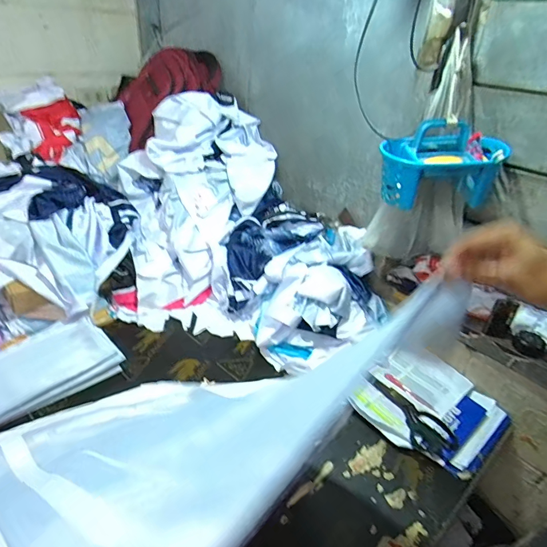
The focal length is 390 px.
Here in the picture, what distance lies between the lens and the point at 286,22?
3.400 ft

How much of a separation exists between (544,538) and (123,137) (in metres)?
1.515

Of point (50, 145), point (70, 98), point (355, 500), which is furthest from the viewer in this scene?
point (70, 98)

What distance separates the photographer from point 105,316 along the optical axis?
1075mm

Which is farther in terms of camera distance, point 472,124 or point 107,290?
point 107,290

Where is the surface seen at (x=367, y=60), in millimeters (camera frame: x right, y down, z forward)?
(223, -505, 923)

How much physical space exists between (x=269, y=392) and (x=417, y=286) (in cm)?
65.7

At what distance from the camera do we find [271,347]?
3.310ft

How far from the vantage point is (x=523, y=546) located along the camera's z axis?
0.851 m

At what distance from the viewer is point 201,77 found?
51.32 inches

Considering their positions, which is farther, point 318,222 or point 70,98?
point 70,98

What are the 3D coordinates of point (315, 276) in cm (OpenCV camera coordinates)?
(10.9, 0.8, 101.0)

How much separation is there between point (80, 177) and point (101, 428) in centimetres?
75.7

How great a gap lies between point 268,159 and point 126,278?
1.846ft

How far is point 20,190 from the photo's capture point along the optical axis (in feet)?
3.263

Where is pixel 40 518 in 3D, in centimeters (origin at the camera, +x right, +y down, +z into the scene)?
(-20.2, 21.2, 33.8)

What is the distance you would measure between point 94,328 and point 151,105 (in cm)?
74.2

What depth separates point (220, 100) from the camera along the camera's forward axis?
1.209 meters

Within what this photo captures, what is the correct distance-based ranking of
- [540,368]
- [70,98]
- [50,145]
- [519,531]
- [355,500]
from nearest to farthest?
[355,500] < [540,368] < [519,531] < [50,145] < [70,98]

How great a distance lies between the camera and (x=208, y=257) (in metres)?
1.128

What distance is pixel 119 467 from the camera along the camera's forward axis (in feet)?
1.279

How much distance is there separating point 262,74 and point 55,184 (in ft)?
2.209

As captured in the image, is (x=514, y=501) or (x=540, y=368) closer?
(x=540, y=368)
